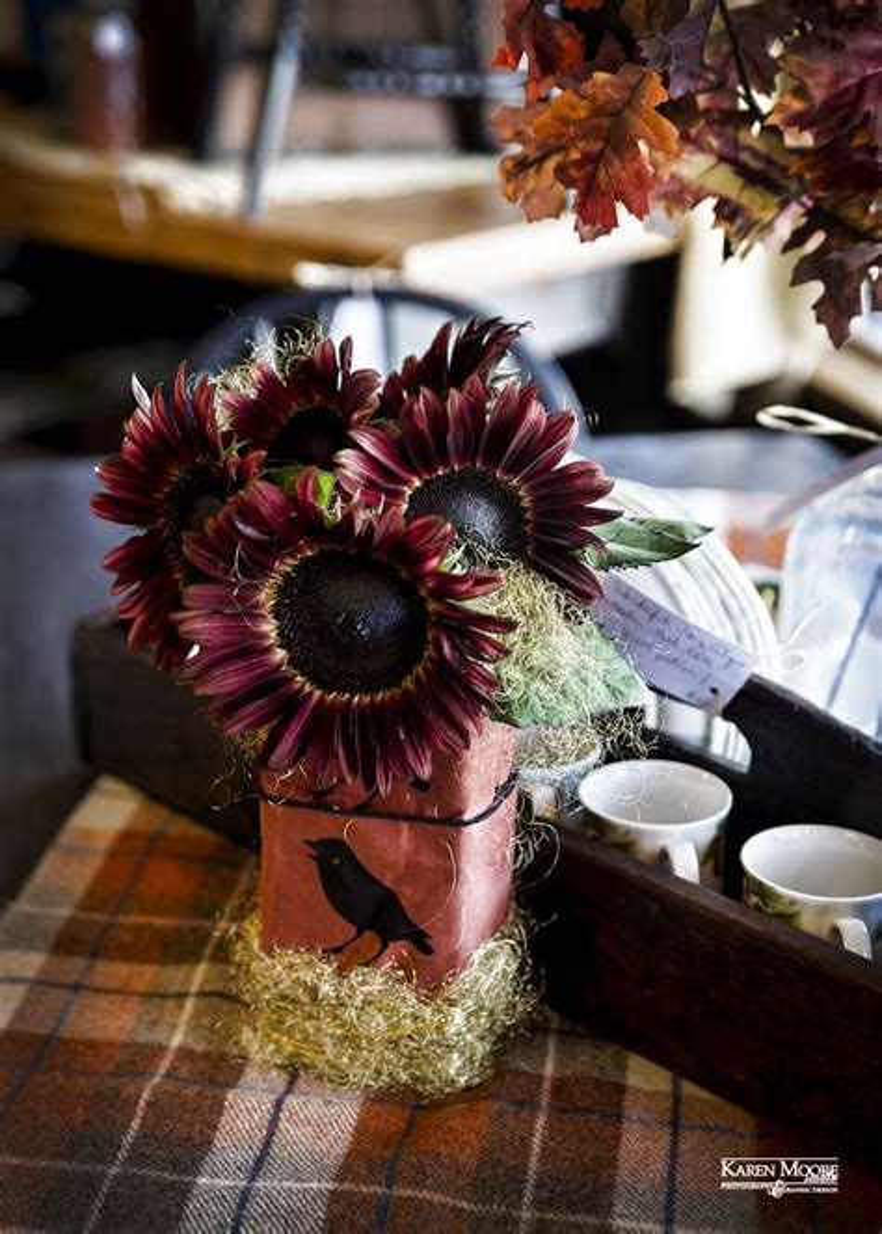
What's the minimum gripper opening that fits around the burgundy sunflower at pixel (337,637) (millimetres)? Approx. 150 millimetres.
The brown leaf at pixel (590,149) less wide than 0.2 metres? Yes.
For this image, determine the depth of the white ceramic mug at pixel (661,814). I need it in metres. Approx. 1.161 metres.
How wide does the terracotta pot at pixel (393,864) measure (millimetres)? Approx. 102 millimetres.
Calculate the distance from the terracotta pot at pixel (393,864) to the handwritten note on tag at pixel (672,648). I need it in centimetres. Approx. 17.7 centimetres.
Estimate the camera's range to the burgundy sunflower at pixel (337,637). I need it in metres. Approx. 0.943 metres.
